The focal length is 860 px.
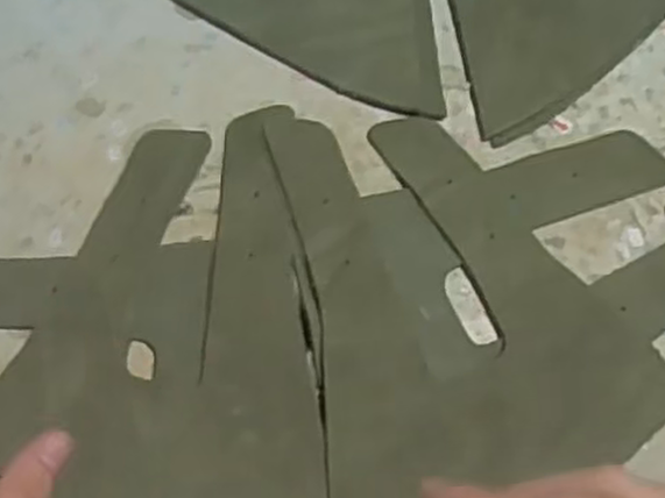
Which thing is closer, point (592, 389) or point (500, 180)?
point (592, 389)

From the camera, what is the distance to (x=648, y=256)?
35.6cm

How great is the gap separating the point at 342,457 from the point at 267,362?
0.04 metres

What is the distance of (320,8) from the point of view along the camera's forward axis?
389 mm

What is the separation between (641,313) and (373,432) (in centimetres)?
11.4

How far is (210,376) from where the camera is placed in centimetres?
31.8

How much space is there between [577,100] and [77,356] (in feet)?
0.77

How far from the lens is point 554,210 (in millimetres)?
358

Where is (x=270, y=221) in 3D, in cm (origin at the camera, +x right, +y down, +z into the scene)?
(-2.5, -1.1, 34.5)

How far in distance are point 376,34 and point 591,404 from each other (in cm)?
17.9

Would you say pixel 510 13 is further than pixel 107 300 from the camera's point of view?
Yes

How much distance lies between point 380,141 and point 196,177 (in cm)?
7.8

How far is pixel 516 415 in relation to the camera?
32.0 centimetres

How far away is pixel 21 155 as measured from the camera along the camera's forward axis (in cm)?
35.3

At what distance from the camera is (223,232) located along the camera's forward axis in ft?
1.12

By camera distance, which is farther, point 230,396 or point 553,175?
point 553,175

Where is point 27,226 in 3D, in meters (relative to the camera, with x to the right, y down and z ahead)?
(-0.126, -0.009, 0.343)

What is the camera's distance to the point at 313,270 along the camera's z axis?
0.34 m

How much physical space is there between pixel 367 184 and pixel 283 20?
0.09m

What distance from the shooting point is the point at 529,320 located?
336 millimetres

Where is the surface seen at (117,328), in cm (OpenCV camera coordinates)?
(-8.4, 3.1, 32.5)
